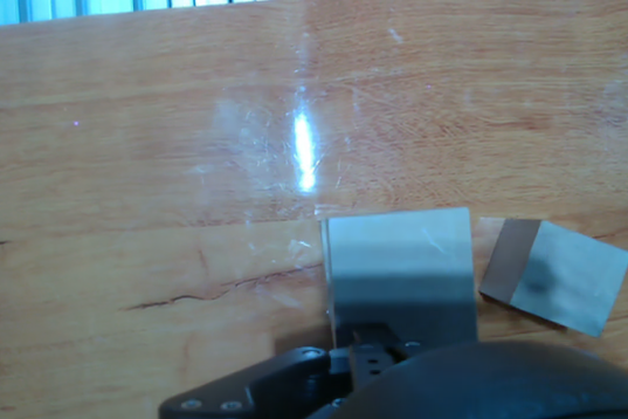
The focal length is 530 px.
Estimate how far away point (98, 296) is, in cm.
40.6
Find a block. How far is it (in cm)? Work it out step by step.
Position in the image: (557, 270)
Edges: (539, 316), (571, 231)
Apparent size = √((571 − 539)² + (316 − 231)²) = 91 px
True size ≈ 5.6 cm
Depth = focal length × true size / apparent size = 530 × 5.6 / 91 = 32.6 cm
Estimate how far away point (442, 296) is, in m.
0.216
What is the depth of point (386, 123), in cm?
39.4
